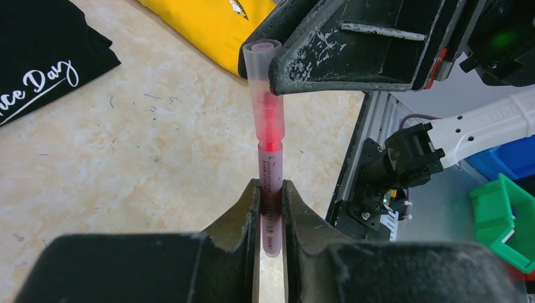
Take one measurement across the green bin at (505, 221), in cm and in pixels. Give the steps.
True size ≈ 19.2 cm
Edge pixels: (502, 174), (502, 258)
Apparent size = 258 - 174 = 84 px
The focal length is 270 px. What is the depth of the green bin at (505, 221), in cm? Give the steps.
Distance from the camera = focal length × true size / apparent size = 270 × 19.2 / 84 = 61.7 cm
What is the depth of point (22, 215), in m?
0.275
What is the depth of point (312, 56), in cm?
9.7
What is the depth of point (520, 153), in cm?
76.1
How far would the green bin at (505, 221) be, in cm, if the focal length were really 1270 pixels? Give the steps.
Distance from the camera = focal length × true size / apparent size = 1270 × 19.2 / 84 = 290.3 cm
